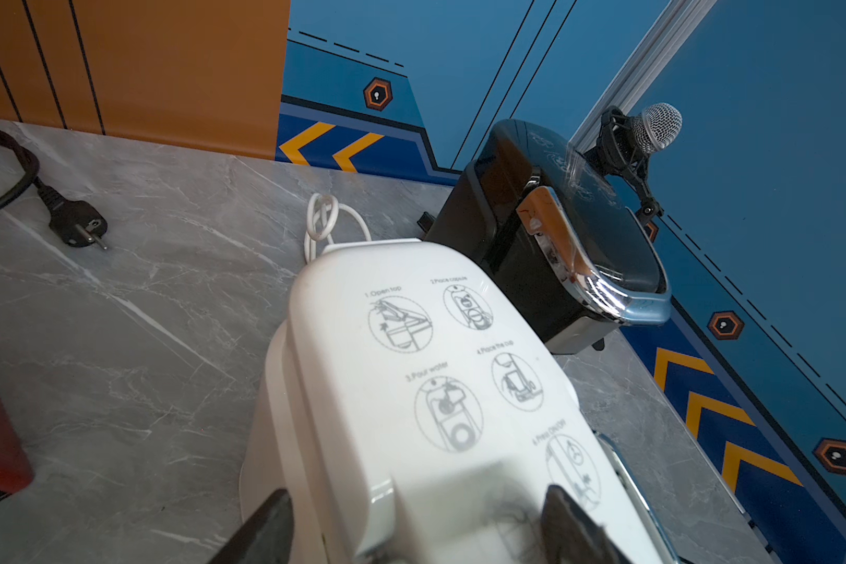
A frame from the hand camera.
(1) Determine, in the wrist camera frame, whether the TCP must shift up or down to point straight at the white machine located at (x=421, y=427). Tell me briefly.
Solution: Up.
